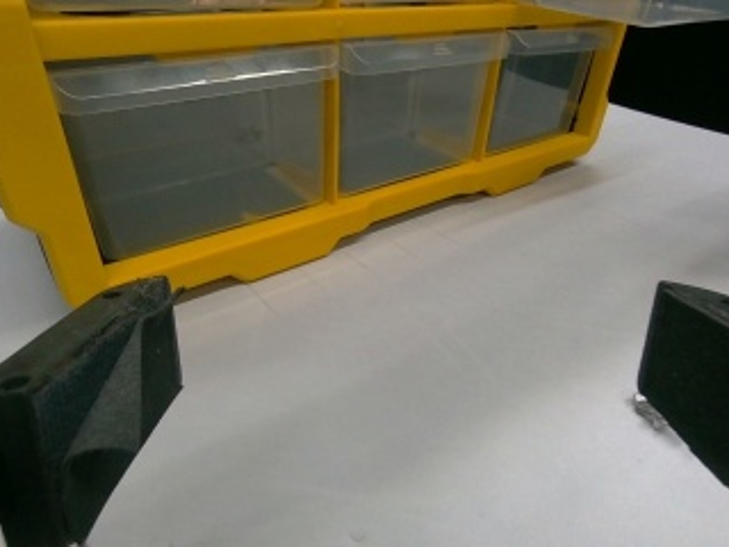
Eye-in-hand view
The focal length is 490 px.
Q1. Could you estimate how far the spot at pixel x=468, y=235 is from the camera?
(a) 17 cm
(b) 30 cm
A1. b

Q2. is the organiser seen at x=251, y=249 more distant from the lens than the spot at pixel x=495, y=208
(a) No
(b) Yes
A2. a

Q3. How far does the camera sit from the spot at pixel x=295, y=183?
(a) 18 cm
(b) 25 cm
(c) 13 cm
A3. b

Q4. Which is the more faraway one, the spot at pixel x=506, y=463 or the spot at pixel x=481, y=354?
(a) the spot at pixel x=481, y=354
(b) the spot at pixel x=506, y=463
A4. a

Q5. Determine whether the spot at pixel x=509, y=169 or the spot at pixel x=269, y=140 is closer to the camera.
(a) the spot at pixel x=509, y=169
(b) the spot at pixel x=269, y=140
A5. b

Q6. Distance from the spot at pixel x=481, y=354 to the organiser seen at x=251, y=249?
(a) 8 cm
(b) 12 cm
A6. b

